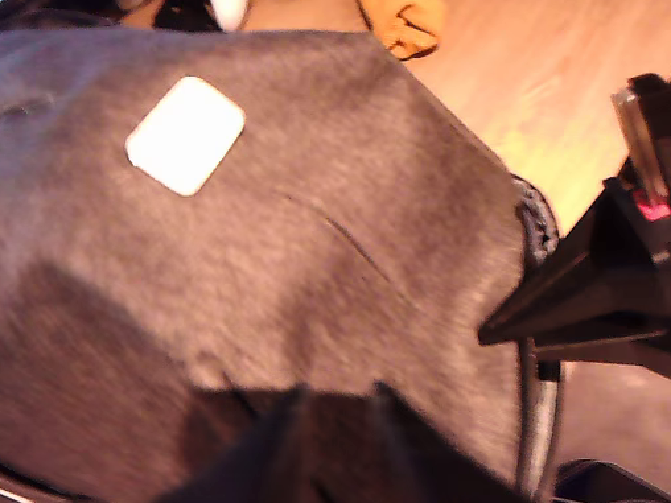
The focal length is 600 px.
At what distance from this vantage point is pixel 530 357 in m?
0.26

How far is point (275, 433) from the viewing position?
105mm

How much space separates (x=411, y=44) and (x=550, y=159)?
17.2cm

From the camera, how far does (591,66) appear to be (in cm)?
58.7

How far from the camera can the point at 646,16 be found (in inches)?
24.52

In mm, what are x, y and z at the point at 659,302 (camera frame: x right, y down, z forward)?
(118, 19, 222)

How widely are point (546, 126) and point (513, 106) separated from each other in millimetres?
36

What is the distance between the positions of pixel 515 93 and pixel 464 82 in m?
0.05

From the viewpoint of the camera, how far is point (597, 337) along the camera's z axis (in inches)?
9.86

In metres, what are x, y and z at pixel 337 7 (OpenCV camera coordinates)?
(0.002, -0.257, 0.639)

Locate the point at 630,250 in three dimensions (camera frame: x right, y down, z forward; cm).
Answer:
(11.0, 0.0, 22.7)

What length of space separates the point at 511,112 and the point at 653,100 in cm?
37.0

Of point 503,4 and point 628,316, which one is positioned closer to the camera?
point 628,316

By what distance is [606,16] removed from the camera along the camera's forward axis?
0.62 m

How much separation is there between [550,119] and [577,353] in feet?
1.16

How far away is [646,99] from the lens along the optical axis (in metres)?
0.20

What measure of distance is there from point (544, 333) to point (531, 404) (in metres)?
0.03

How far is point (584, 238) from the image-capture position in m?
0.26

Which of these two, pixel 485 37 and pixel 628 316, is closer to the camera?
pixel 628 316

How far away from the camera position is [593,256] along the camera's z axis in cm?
25.1
